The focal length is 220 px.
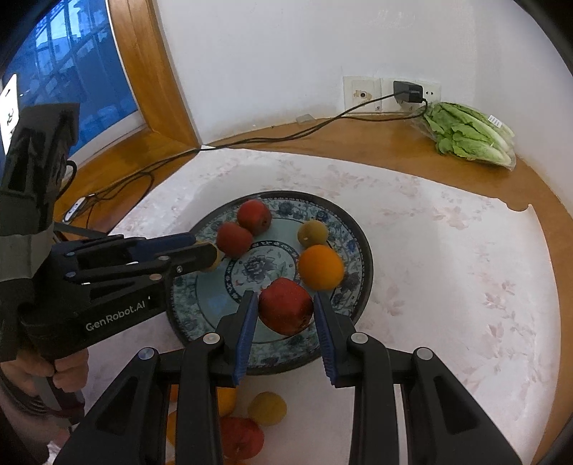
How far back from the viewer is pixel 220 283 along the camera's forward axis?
0.599ft

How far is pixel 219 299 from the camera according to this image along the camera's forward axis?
0.172 m

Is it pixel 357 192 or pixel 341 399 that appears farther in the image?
pixel 357 192

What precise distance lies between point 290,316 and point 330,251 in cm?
5.9

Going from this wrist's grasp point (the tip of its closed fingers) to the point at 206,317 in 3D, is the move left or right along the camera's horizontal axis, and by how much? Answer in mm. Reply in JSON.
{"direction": "left", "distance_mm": 65}

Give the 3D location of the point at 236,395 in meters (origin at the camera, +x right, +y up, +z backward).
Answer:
(-0.032, -0.098, -0.111)

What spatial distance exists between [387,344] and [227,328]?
0.113 m

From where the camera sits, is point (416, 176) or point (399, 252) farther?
point (416, 176)

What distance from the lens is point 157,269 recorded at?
10.8 cm

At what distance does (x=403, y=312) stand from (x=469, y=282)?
0.074 metres

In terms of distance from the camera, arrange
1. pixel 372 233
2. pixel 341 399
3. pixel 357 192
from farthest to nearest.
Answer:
pixel 357 192
pixel 372 233
pixel 341 399

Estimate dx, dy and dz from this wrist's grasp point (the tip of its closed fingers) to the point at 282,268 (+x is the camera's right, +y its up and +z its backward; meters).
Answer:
(-0.005, 0.013, -0.054)

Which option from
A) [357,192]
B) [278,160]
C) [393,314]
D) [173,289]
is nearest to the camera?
[393,314]

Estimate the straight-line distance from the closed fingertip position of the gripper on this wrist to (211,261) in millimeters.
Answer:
69

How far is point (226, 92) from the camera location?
365 millimetres

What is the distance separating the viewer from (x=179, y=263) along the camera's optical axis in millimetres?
131

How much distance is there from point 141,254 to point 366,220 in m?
0.205

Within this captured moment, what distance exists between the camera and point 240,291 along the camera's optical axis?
175 millimetres

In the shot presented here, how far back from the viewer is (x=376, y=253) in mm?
184

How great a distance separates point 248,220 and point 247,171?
14.5 cm

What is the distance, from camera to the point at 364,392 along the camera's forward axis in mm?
51

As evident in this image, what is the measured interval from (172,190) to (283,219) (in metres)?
0.215

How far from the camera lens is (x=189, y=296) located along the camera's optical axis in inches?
6.83

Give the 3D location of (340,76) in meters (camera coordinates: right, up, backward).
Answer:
(0.112, 0.344, -0.357)

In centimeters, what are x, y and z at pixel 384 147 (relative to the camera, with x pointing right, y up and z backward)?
(15.9, 15.1, -31.3)

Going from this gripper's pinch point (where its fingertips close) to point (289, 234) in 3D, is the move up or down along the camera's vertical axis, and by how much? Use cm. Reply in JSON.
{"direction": "up", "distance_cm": 4.2}
